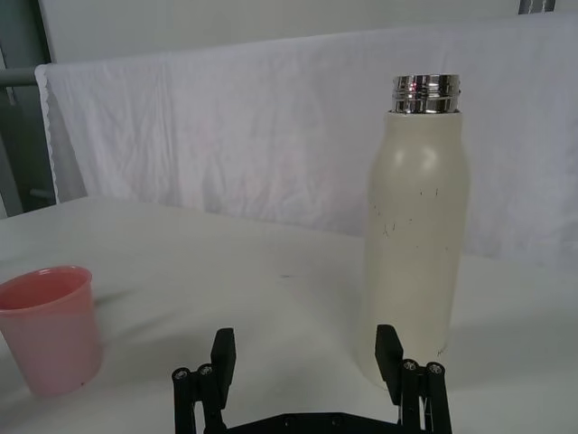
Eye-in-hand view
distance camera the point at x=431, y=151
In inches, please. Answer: About 8.4 in from the camera.
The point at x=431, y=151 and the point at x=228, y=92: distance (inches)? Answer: Roughly 21.5 in in a straight line.
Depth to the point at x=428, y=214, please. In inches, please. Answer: Roughly 8.6 in from the viewpoint.
